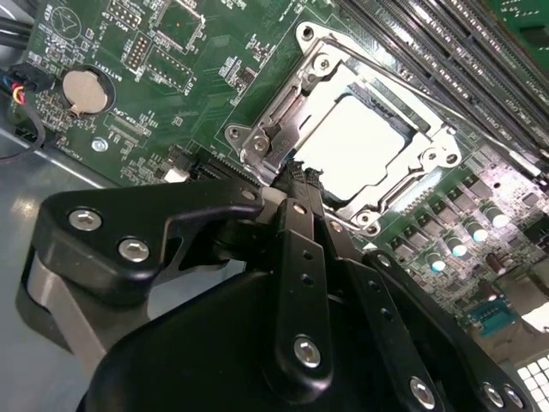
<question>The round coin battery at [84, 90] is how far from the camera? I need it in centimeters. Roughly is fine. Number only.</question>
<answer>15</answer>
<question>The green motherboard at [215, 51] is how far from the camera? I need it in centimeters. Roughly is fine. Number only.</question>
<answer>15</answer>
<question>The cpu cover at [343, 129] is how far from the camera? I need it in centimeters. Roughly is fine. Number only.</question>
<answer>16</answer>
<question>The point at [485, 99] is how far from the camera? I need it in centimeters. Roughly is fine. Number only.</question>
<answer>15</answer>
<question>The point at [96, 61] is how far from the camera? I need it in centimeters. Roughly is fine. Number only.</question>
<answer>15</answer>
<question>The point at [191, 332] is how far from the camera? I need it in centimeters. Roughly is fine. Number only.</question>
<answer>6</answer>
